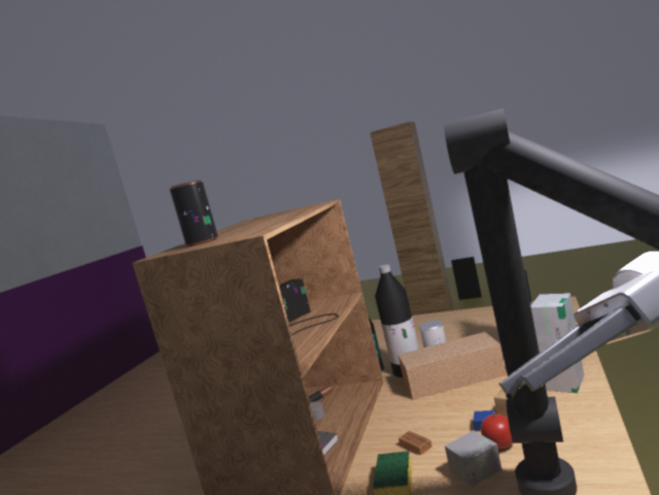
Depth check: which is nearer the camera, the box at (451,365) or the spot at (90,440)? Return JSON.
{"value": "box at (451,365)"}
Depth to the bottle at (394,318), please. I need it in meters. Return JSON.
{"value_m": 1.35}
Say how far the block at (415,442) is from the box at (451,365). I need it in meters. Return JSON.
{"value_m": 0.27}
What distance separates the spot at (56,342) from the camera, in meters? Return JSON.
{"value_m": 1.76}
